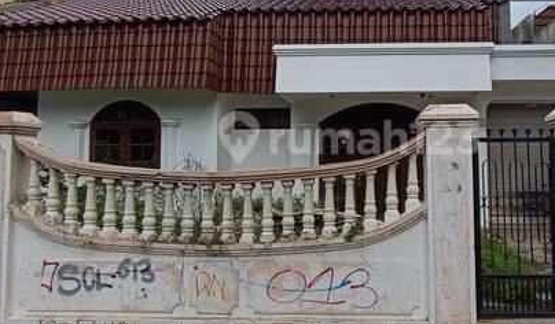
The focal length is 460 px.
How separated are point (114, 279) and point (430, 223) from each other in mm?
2682

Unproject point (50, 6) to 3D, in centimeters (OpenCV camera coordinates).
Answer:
(-490, -346, 1082)

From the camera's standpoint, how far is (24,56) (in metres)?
8.68

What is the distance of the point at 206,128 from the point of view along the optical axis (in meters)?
8.45

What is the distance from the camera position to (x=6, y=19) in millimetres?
8979

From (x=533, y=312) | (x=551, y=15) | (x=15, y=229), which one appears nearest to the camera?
(x=533, y=312)

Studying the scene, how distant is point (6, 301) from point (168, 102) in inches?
189

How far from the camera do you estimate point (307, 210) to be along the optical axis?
12.8 feet

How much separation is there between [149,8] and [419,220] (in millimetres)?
7770

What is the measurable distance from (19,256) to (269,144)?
16.1 ft

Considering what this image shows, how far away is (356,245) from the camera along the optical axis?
3784mm

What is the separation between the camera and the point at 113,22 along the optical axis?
833cm

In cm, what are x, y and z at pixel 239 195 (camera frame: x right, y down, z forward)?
(-40, 38, 541)

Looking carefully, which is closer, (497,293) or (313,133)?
(497,293)

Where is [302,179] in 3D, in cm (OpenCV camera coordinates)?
(24, 14, 398)

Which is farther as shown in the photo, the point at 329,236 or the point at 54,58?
the point at 54,58

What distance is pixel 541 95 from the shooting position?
25.8 ft

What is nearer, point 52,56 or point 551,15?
point 52,56

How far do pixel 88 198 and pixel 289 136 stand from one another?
487 cm

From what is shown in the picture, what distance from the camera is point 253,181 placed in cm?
404

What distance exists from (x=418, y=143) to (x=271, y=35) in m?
5.26

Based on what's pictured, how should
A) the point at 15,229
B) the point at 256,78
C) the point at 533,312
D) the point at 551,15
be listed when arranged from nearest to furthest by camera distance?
the point at 533,312 < the point at 15,229 < the point at 256,78 < the point at 551,15

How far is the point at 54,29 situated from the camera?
28.3 ft
